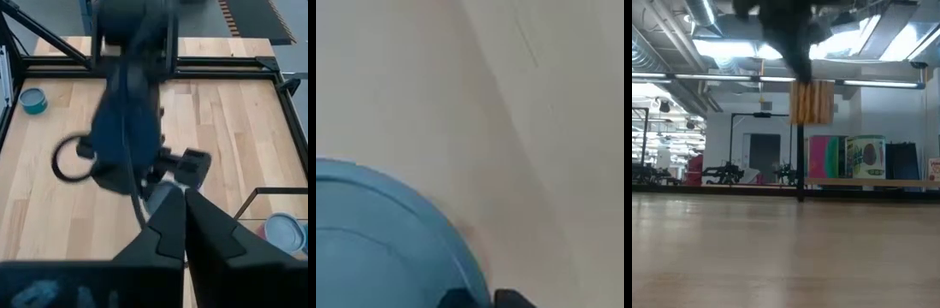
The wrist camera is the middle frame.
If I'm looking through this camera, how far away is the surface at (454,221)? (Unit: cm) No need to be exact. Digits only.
27
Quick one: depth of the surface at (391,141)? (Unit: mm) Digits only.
278
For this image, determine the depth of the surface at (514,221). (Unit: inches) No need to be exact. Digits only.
11
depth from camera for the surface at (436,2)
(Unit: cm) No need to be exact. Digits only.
28
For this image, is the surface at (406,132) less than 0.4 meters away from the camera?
Yes.
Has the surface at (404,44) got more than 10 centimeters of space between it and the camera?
Yes.
